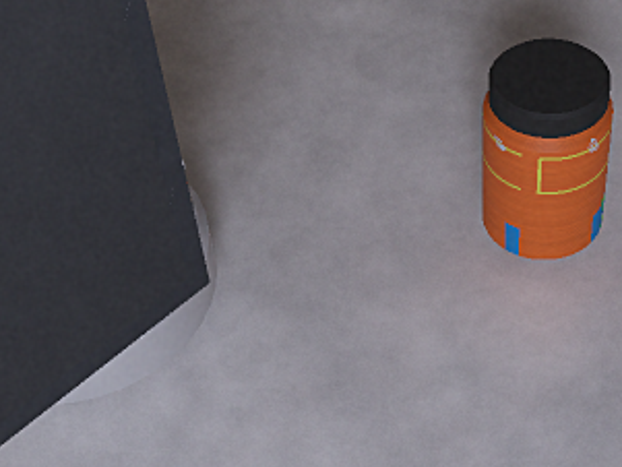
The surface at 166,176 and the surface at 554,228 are 0.244 m apart.
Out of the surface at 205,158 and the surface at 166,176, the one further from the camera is the surface at 205,158.
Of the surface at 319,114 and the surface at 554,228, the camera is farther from the surface at 319,114.
